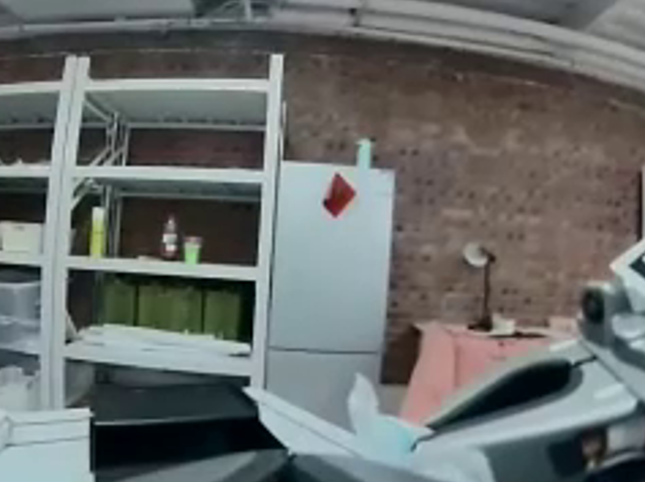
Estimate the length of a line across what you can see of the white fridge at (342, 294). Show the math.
Actual size ≈ 52.7 cm
Edges: (272, 289), (386, 298)
Size in pixels = √((386 - 272)² + (298 - 289)²) = 114 px
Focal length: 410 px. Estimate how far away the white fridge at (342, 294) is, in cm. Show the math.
Depth = focal length × actual size / size in pixels = 410 × 52.7 / 114 = 189.5 cm
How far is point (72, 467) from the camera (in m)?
0.502
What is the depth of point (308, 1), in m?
2.099
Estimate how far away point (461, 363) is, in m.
1.480
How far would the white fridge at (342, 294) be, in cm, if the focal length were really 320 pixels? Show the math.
Depth = focal length × actual size / size in pixels = 320 × 52.7 / 114 = 147.9 cm
